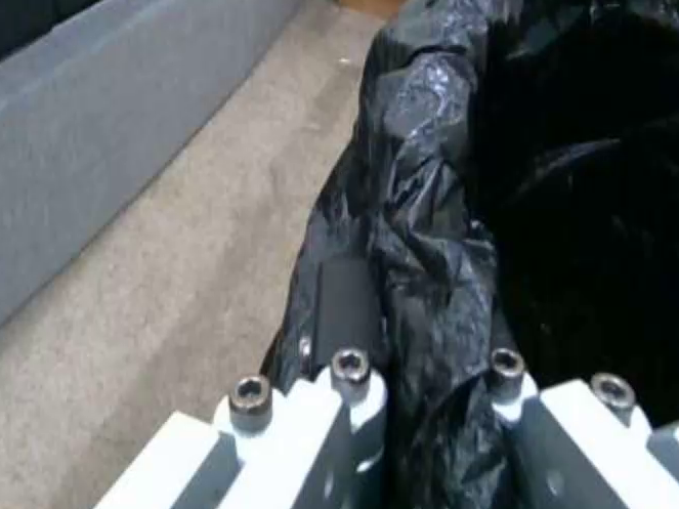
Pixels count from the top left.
> In three-dimensional space, how far apart are the point at (x=202, y=213) and the point at (x=571, y=23)? Give it in inches.
22.0 in
> Given the point at (x=20, y=373) and the point at (x=291, y=149), return the one closer to the camera.
the point at (x=20, y=373)
> Is the point at (x=201, y=479) more remote from the camera than the point at (x=571, y=23)?
no
